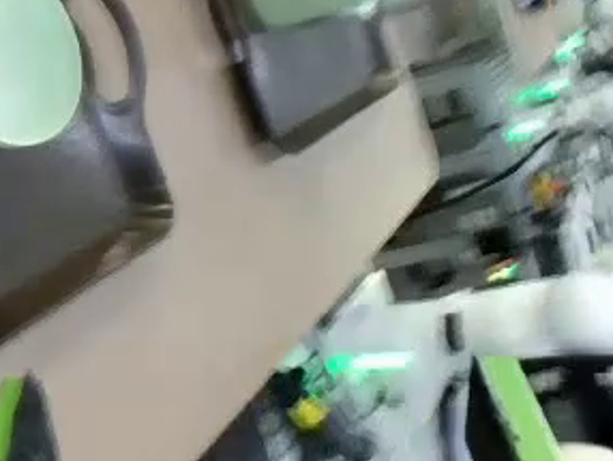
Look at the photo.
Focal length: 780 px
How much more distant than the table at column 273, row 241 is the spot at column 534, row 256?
about 86.5in
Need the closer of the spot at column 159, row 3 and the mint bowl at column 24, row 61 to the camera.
the mint bowl at column 24, row 61
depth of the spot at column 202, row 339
about 23.7in
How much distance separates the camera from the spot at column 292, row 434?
about 36.9in
